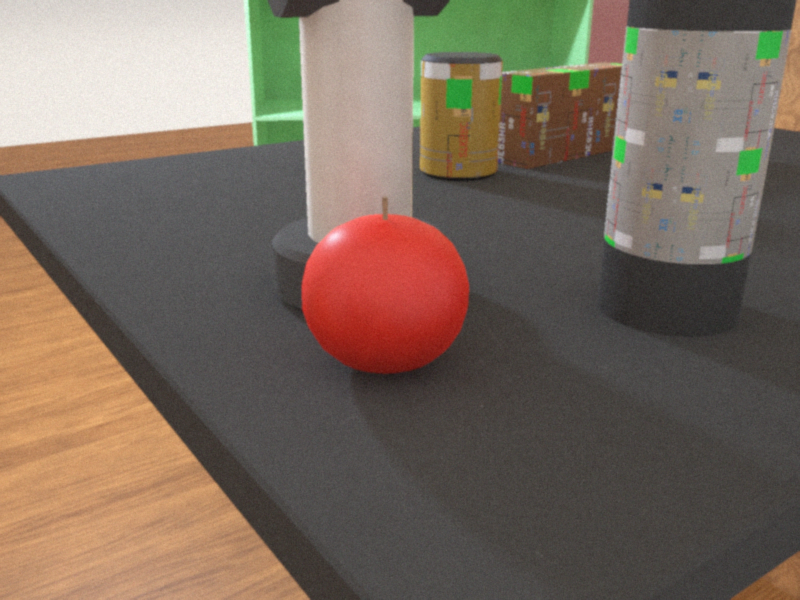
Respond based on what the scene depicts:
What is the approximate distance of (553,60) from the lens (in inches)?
85.10

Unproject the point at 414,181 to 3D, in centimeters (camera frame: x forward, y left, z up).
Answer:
(72.4, -1.3, 11.0)

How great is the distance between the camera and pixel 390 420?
1.071 feet

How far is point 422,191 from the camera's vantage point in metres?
0.689

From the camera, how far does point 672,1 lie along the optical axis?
0.355 meters

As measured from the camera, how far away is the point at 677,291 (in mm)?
397

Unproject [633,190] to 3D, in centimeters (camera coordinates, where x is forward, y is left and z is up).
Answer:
(39.5, -11.8, 5.5)

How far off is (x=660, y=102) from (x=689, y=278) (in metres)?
0.089

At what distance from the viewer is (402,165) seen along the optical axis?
423 millimetres

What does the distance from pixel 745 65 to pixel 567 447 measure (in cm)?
19.4

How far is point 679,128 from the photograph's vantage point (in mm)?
369

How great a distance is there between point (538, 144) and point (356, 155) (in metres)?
0.406

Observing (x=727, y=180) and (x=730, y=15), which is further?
(x=727, y=180)

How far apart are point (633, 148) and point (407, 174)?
0.119m

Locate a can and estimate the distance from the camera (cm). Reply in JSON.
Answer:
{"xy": [460, 115], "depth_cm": 69.8}

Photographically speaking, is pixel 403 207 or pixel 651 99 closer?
pixel 651 99

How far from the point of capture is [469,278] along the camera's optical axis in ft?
1.591

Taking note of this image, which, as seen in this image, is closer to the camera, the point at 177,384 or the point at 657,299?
the point at 177,384
